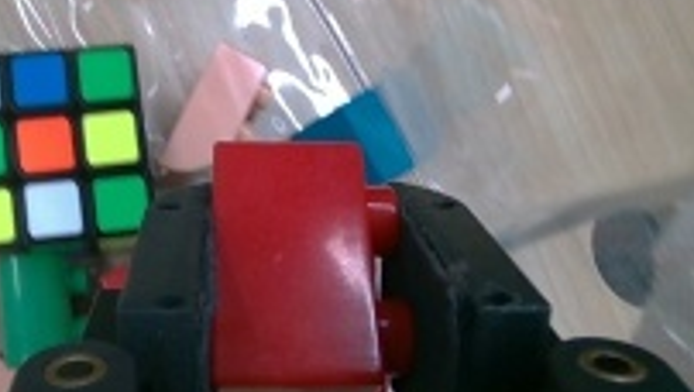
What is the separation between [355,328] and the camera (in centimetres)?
8.9

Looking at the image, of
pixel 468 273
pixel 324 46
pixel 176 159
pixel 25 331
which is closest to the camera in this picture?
pixel 468 273

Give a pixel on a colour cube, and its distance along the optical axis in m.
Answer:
(36,149), 0.196 m

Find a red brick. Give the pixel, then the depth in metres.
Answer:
[290,273], 0.092 metres

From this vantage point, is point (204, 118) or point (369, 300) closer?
point (369, 300)

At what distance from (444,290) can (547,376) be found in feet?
0.044

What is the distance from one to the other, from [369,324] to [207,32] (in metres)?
0.211

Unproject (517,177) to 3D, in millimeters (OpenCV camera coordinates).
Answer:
(67, -8, 313)

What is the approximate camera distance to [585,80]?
1.086ft

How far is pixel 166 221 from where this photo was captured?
0.091m

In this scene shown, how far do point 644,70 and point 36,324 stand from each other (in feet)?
0.891

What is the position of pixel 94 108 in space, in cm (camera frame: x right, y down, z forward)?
(-7.1, -2.5, 20.3)

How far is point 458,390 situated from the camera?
0.077 metres

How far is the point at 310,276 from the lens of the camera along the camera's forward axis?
92mm

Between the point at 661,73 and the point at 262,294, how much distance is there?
300 millimetres

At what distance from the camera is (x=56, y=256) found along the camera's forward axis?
0.680 ft

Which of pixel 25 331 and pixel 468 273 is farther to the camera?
pixel 25 331

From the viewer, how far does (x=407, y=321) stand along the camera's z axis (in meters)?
0.092

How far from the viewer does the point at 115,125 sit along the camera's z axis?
0.204 m
